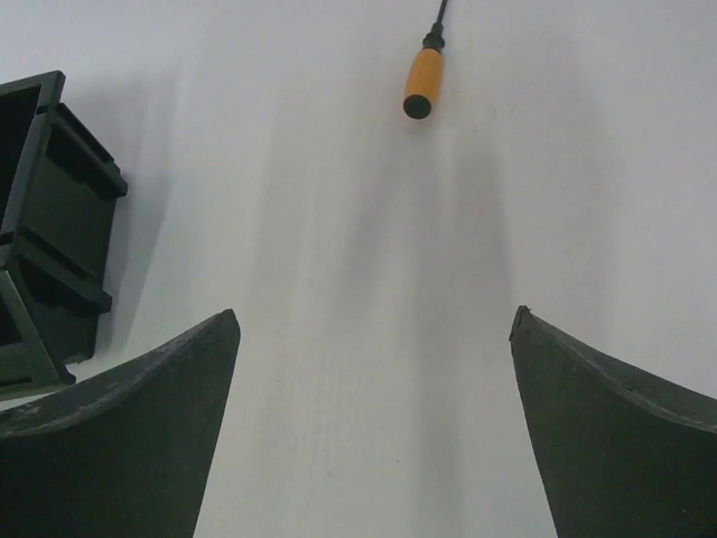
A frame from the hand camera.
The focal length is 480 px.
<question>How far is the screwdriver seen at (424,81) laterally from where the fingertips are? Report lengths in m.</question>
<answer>0.030 m to the right</answer>
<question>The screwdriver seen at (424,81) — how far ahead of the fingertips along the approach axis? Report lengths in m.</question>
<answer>0.202 m</answer>
